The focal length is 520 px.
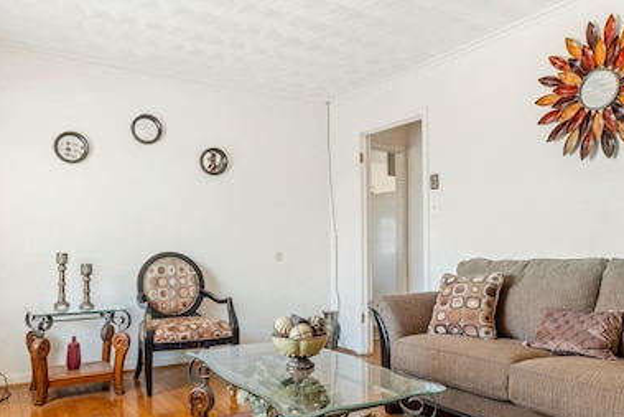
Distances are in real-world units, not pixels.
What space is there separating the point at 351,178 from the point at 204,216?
1427 mm

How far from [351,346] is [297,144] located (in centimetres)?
205

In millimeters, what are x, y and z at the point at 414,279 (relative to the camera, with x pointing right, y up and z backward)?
(1149, -805, -5751)

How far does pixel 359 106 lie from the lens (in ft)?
16.3

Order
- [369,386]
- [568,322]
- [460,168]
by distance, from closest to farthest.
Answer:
[369,386]
[568,322]
[460,168]

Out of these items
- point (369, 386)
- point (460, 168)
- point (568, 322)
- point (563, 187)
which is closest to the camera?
point (369, 386)

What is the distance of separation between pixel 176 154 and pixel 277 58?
1184 millimetres

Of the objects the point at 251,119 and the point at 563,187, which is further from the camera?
the point at 251,119

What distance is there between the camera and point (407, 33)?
368 cm

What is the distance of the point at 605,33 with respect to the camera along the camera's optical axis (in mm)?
3000

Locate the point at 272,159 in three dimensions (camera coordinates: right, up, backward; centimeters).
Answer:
(-37, 45, -500)

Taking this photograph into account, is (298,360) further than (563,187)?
No

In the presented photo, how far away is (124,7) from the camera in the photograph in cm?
328

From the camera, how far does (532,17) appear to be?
339cm

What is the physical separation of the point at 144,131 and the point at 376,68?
1.98 m

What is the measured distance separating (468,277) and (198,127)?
270 centimetres

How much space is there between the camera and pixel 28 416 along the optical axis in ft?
10.1

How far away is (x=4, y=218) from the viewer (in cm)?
383

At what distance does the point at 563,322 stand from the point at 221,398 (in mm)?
2189

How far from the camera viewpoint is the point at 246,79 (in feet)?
15.2

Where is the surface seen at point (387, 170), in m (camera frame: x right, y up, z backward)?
(0.88, 0.42, -6.07)

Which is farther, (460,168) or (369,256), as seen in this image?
(369,256)

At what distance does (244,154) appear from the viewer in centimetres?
486
